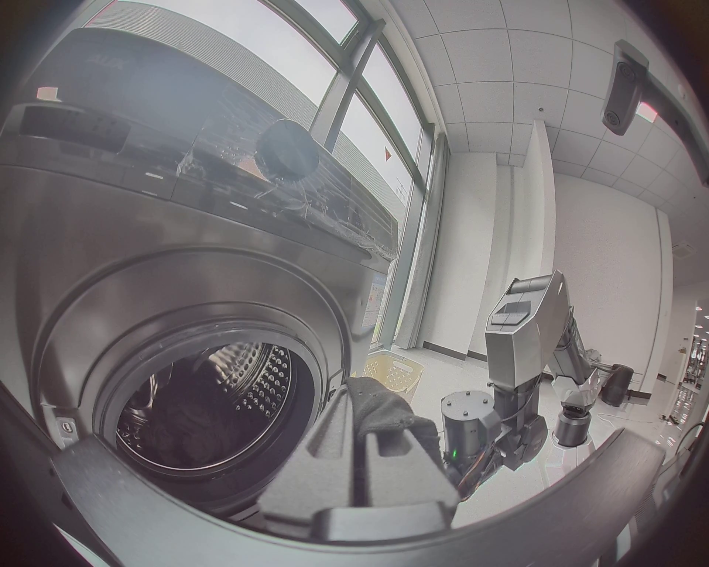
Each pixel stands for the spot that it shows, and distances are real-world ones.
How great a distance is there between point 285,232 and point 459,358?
8.346 ft

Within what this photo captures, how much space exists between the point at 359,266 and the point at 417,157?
7.864 ft

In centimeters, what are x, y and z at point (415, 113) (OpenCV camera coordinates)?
(75.3, -207.2, 180.7)

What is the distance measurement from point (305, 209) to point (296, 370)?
10.23 inches

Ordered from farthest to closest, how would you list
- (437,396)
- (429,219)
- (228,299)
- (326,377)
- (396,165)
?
(429,219), (396,165), (437,396), (326,377), (228,299)

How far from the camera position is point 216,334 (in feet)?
0.474

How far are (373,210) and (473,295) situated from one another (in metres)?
2.234

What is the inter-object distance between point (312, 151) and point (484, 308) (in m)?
2.608

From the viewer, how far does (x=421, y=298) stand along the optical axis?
6.979 feet

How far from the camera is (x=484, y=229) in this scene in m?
2.024

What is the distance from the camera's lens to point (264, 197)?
149 mm

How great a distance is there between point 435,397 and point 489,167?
9.296ft

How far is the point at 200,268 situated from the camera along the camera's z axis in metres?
0.127

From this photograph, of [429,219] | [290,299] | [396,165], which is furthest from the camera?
[429,219]

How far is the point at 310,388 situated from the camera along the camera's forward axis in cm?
28.7

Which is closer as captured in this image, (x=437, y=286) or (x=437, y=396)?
(x=437, y=396)

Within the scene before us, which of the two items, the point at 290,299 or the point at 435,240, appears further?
the point at 435,240

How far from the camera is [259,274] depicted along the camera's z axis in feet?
0.566

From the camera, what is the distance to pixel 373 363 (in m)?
0.949

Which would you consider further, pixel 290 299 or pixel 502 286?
pixel 502 286

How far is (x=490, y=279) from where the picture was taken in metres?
2.094

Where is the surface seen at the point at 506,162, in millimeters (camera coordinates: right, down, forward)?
(2217, -1753, 2030)

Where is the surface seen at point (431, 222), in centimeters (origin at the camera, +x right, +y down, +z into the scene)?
(92.8, -72.6, 213.7)
